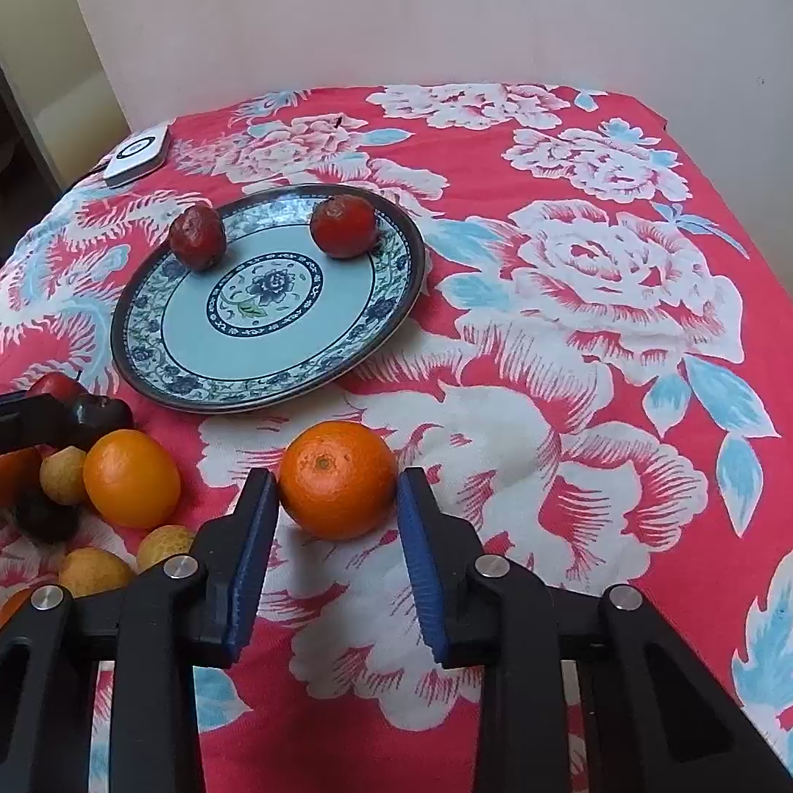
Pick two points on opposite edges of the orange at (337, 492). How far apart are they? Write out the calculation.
Actual span ≈ 3.3 cm
Endpoints: (337, 421), (337, 539)
Span in pixels = 539 - 421 = 118 px
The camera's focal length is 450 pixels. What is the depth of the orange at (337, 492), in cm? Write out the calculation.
Depth = focal length * actual span / span in pixels = 450 * 3.3 / 118 = 12.6 cm
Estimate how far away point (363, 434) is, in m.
0.124
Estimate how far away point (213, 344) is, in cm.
19.1
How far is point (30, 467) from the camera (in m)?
0.150
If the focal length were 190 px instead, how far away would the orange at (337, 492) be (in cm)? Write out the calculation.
Depth = focal length * actual span / span in pixels = 190 * 3.3 / 118 = 5.3 cm
